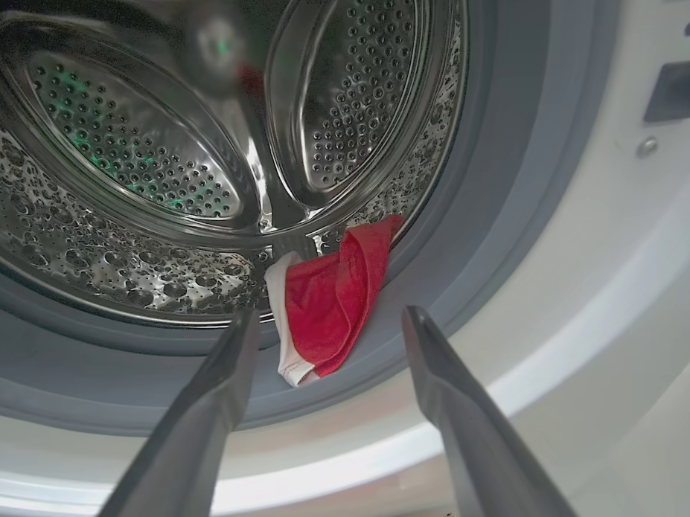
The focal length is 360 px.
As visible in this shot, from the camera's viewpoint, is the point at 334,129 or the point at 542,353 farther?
the point at 334,129

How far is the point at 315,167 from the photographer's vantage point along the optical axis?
0.487 metres

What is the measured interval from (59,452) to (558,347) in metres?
0.252

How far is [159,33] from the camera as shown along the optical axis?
14.56 inches

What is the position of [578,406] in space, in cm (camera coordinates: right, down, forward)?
(12.9, 8.2, 19.7)

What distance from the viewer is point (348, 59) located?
1.399ft

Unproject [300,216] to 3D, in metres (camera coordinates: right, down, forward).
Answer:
(-0.062, -0.057, 0.503)

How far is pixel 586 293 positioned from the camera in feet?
0.517

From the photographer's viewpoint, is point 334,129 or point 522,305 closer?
point 522,305

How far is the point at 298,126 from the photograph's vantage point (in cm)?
45.8

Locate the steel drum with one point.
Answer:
(145,157)

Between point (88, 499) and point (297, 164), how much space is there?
0.404 metres

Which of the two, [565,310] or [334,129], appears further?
[334,129]

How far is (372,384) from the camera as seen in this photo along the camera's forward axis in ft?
0.646

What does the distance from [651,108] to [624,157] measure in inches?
0.60

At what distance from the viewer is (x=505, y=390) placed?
0.588 feet

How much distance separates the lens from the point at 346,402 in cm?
19.9

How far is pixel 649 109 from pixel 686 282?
0.079 meters

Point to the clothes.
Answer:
(332,297)
